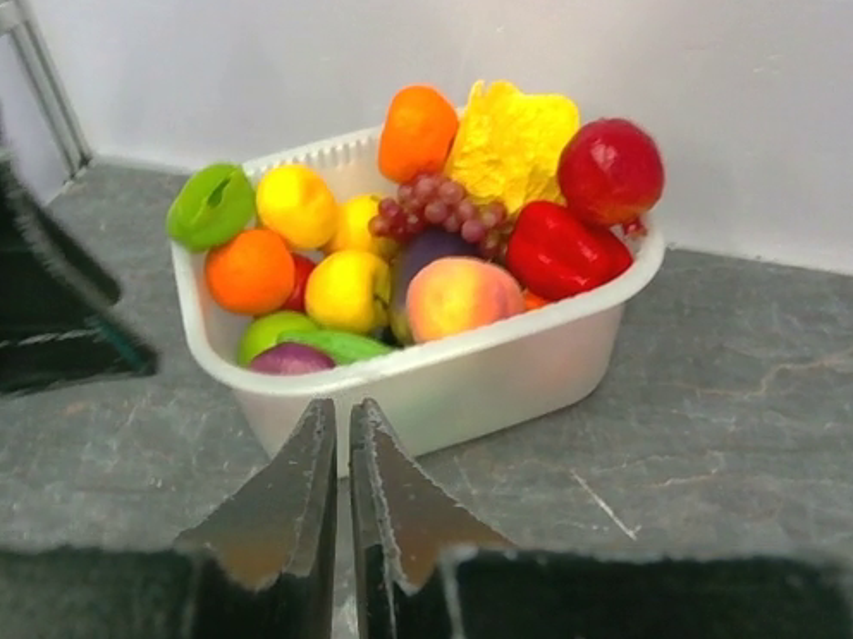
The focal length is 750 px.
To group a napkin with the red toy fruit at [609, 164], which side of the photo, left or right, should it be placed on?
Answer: right
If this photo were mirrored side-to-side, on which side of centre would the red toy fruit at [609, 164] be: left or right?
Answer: left
